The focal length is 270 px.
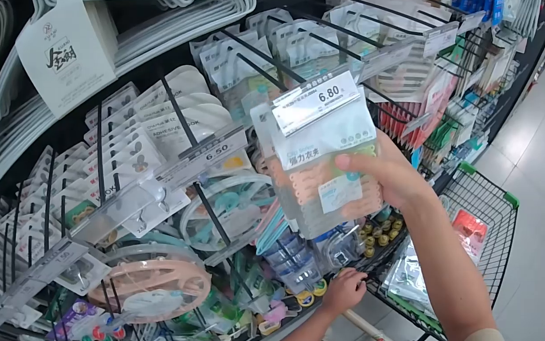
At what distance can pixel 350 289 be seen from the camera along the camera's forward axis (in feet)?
2.007

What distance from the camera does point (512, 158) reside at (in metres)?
1.804

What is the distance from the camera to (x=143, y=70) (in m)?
0.502

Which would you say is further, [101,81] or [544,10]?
[544,10]

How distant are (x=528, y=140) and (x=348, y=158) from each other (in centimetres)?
293.6

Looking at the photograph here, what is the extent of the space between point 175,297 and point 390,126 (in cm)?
86.6

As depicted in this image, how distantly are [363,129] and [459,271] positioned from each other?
241mm

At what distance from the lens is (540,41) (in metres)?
0.873

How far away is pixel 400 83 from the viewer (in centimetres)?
59.7

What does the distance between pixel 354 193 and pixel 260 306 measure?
0.839m

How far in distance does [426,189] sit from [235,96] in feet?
1.176

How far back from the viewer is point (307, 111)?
0.276m

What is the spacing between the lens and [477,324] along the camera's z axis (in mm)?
264

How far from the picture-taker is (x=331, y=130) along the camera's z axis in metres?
0.294

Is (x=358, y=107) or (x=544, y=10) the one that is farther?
(x=544, y=10)

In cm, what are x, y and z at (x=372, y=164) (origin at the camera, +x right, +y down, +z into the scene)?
(11.3, -0.6, 29.5)

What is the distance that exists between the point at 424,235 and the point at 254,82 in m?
0.388

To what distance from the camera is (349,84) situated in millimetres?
281

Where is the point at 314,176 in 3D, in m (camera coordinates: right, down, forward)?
(0.049, 0.007, 0.316)

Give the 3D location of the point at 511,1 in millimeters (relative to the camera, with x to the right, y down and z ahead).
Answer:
(722, -546, 476)
